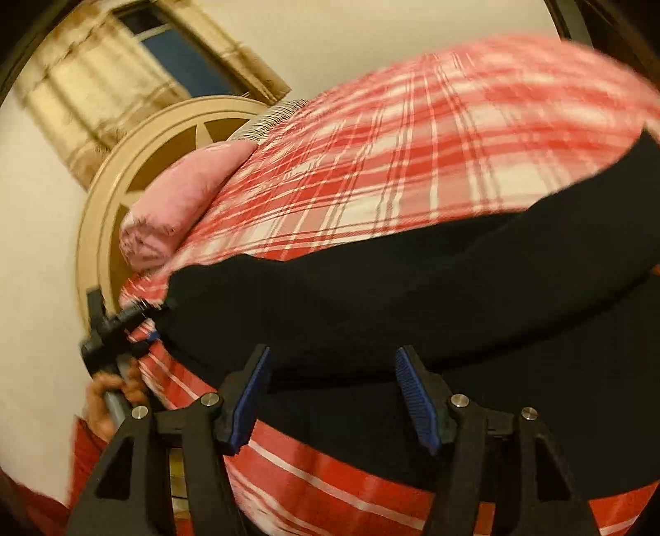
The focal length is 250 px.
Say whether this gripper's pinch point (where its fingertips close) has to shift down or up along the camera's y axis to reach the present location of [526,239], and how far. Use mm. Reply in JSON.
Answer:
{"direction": "up", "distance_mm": 63}

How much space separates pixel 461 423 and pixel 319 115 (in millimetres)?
832

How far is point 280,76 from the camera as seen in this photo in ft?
4.017

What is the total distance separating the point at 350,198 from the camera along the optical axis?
0.271m

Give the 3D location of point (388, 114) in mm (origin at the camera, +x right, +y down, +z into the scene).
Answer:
(104, -314, 386)

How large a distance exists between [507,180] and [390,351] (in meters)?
0.168

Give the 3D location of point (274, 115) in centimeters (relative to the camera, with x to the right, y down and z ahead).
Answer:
(-26.1, -76.2, 94.2)

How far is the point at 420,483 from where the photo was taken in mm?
92

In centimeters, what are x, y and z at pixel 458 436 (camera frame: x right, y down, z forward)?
(3.7, 4.4, 5.8)

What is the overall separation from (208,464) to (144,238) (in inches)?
29.34

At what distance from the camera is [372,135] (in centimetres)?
35.6

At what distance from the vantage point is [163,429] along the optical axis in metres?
0.060

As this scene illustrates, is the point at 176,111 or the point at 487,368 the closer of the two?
the point at 487,368

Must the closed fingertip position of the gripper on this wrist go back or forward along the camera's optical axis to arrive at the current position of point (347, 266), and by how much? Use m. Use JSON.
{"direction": "forward", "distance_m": 0.070}

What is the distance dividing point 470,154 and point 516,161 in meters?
0.052

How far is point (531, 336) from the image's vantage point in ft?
0.323

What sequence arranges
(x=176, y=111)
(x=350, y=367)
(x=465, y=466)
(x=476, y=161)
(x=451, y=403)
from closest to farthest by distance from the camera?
(x=465, y=466)
(x=451, y=403)
(x=350, y=367)
(x=476, y=161)
(x=176, y=111)

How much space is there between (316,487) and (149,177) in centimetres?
122.4

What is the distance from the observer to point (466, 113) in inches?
9.97

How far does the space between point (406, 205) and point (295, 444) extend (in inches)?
8.36

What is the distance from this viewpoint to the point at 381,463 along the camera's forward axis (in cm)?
11.0

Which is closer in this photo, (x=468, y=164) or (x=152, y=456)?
(x=152, y=456)

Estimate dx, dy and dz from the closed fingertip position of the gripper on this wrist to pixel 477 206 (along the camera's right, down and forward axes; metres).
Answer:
(0.110, -0.097, 0.037)

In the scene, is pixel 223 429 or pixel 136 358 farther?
pixel 136 358

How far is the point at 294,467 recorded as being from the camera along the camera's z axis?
136 mm

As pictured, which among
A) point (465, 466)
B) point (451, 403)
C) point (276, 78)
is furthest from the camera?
point (276, 78)

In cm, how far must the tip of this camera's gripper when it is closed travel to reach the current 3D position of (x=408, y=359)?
4.3
